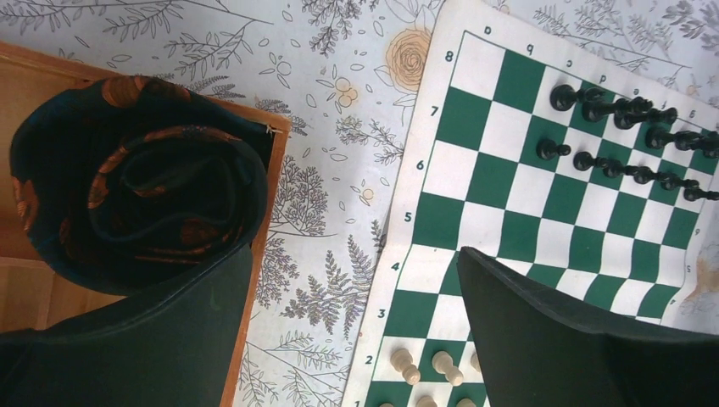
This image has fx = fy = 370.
The range from the camera to point (x=508, y=315) is 100 mm.
The actual distance between point (x=497, y=52) and point (x=460, y=179) is close to 92 mm.
The direct distance between point (x=373, y=133) and point (x=572, y=92) works out to 154 mm.
